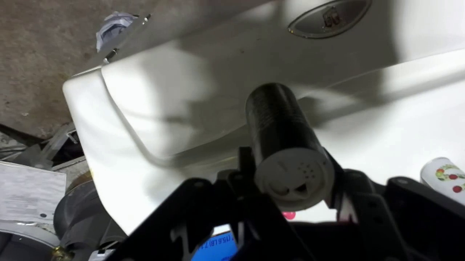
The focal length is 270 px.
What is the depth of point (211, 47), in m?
0.304
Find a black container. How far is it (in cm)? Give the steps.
Position in the image: (274, 112)
Endpoints: (248, 128), (305, 117)
Span in the image = √((305 − 248)² + (128 − 117)²) = 58 px
True span ≈ 3.5 cm
Distance = focal length × true span ÷ span in the image = 270 × 3.5 ÷ 58 = 16.3 cm
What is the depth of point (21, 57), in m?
1.184
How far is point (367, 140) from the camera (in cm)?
33.7
